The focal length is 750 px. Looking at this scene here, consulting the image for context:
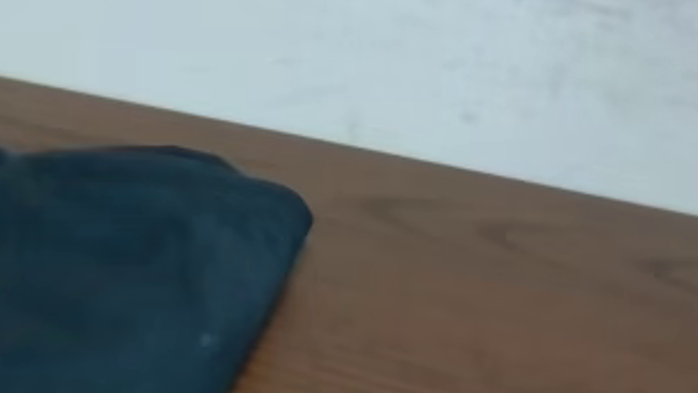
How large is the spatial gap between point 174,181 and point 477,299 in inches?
7.54

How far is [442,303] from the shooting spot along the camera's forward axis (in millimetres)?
442

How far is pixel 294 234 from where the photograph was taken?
41.4cm

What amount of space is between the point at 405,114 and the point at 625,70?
0.541ft

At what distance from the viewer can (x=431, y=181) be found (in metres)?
0.59

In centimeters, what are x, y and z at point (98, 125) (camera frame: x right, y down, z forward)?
(-19.8, -5.5, 58.2)

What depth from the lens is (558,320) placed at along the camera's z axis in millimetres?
448

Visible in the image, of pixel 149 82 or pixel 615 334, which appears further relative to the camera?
pixel 149 82

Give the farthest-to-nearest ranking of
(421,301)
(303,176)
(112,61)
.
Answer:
1. (112,61)
2. (303,176)
3. (421,301)

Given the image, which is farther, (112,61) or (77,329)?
(112,61)

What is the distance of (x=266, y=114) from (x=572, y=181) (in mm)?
253

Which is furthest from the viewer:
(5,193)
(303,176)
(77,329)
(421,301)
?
(303,176)

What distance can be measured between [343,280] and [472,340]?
0.08 meters

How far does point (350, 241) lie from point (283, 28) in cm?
20.3

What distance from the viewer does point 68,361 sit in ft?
0.92

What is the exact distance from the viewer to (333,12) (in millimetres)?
589

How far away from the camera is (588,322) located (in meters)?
0.45

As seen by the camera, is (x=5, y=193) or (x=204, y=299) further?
(x=5, y=193)

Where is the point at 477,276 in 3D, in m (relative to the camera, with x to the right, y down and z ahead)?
(0.079, 0.051, 0.476)

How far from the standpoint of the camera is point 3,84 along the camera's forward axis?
24.70 inches

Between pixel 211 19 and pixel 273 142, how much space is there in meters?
0.11

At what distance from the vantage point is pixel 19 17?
62.6 cm

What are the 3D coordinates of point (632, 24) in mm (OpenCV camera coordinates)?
(202, -123, 564)
